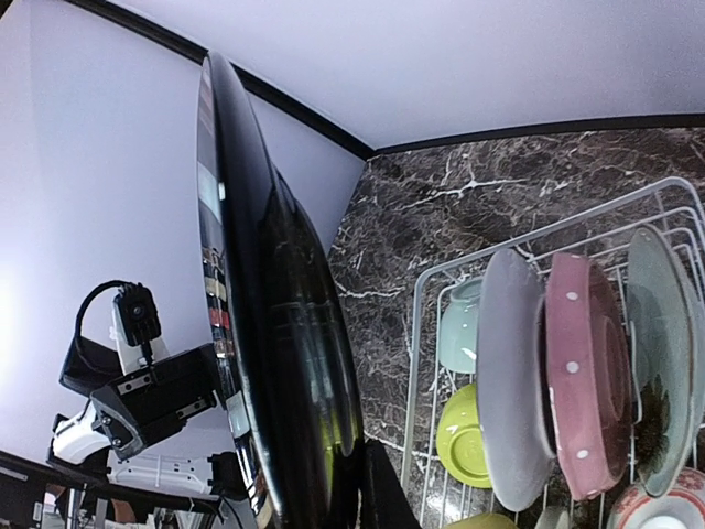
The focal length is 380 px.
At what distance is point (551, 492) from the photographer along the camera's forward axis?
0.300 meters

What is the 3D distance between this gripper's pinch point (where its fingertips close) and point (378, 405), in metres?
0.495

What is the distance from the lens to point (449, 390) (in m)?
0.464

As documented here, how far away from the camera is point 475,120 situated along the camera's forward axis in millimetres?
595

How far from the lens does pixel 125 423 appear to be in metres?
0.253

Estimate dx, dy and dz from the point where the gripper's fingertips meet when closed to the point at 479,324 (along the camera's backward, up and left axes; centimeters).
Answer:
(-12.1, 1.6, -8.2)

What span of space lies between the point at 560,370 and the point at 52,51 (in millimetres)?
939

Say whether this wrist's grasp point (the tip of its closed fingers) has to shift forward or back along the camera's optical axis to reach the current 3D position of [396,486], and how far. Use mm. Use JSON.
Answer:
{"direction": "back", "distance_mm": 24}

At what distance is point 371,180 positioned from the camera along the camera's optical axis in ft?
2.714

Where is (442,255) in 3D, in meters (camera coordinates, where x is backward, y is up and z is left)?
(-0.571, 0.016, -0.155)

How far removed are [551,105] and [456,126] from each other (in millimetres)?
209

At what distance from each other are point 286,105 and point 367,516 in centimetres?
84.8

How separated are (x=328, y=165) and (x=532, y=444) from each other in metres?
0.783

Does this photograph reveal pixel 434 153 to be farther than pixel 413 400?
Yes

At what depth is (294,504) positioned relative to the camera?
57 mm

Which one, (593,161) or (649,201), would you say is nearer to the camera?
(649,201)

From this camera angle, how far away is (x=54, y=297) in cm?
61.1

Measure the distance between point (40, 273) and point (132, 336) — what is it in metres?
0.512

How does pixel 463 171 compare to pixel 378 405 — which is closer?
pixel 378 405

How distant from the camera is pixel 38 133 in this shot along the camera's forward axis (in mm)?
549

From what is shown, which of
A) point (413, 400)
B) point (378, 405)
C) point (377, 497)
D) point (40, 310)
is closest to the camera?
point (377, 497)

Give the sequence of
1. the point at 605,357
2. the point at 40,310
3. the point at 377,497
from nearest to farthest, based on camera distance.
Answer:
the point at 377,497
the point at 605,357
the point at 40,310

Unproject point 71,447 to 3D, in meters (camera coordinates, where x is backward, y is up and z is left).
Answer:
(-0.437, -0.286, 0.424)

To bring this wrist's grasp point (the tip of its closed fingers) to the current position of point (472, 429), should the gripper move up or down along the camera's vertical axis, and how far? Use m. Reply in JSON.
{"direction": "down", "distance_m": 0.093}

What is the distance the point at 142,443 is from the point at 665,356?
0.414 m

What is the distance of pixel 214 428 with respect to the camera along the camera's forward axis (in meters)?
0.831

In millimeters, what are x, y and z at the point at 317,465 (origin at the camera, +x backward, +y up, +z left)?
(-61, -36, 4)
